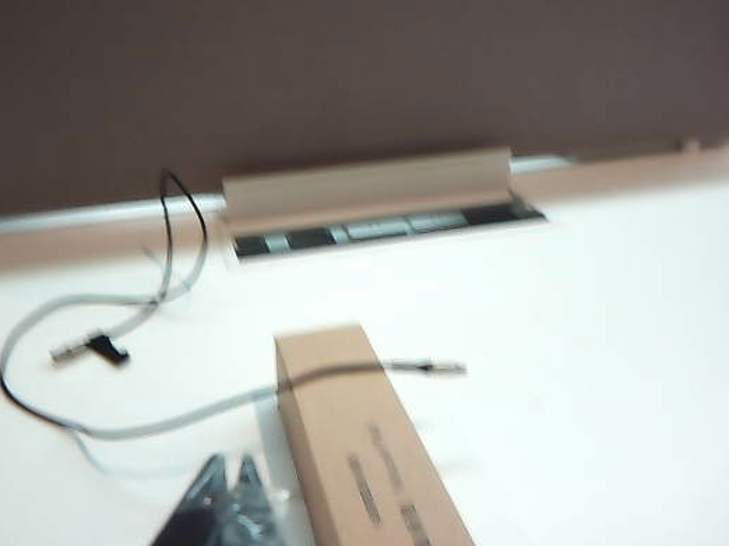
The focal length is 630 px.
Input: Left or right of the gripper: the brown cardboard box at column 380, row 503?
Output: Right!
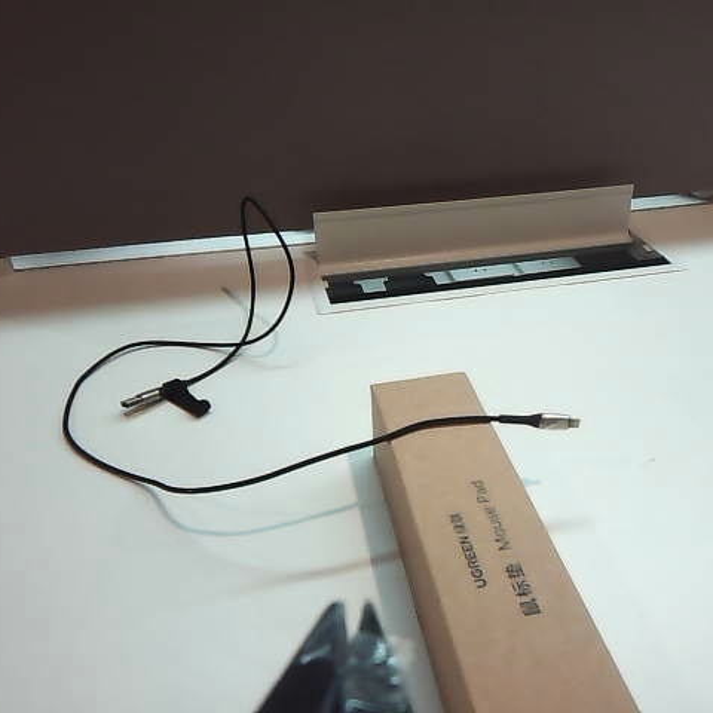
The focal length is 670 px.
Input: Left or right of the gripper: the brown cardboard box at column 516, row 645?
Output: Right!
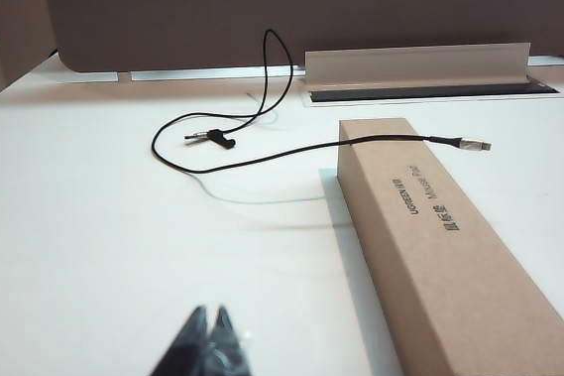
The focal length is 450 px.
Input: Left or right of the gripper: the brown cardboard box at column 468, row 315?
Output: Right!
